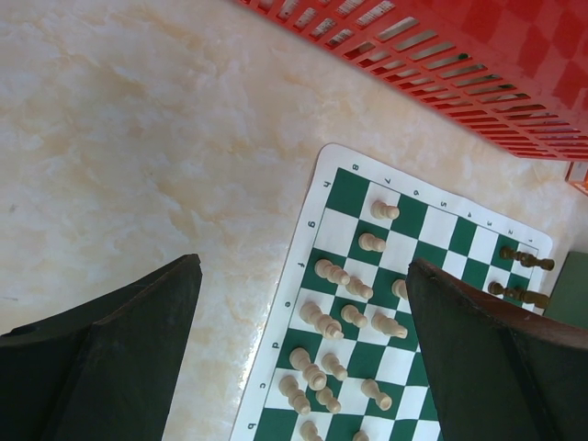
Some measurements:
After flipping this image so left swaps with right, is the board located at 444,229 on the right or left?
Left
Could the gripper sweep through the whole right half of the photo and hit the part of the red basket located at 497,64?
Yes
